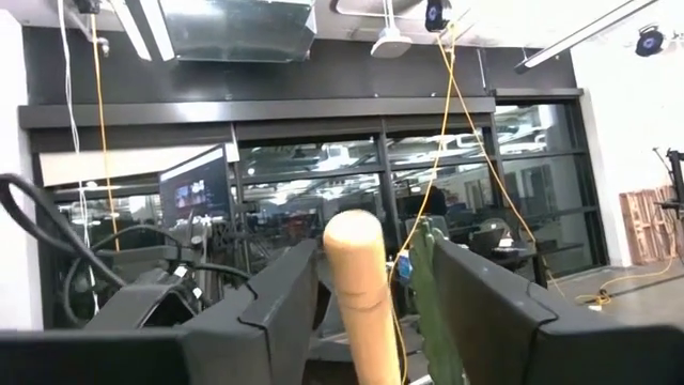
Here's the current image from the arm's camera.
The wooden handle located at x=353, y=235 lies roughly 0.018 metres from the fingertips.
